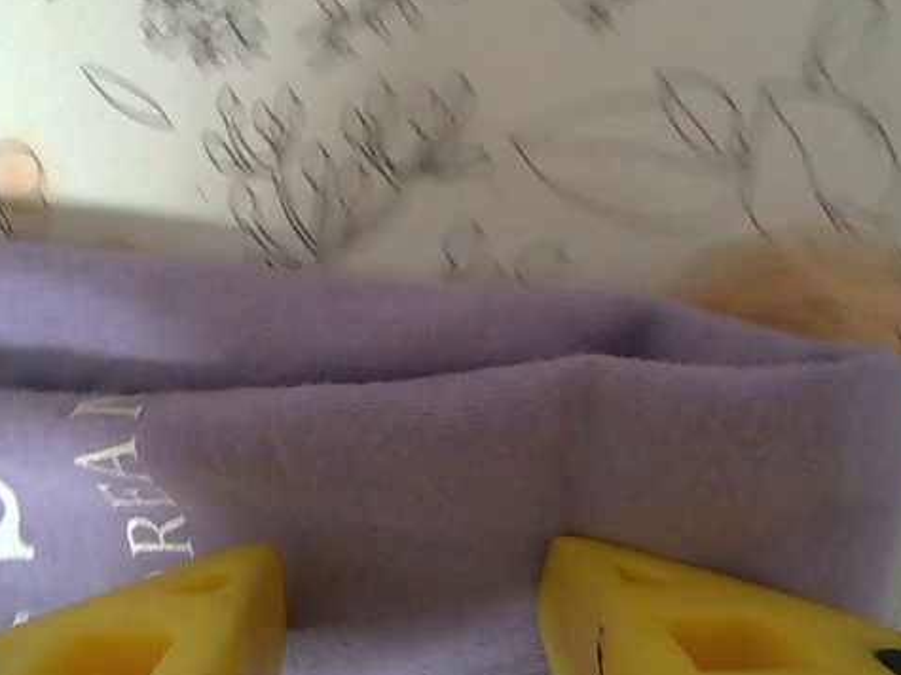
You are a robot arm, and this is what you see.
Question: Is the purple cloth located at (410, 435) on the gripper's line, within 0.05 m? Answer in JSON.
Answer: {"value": true}

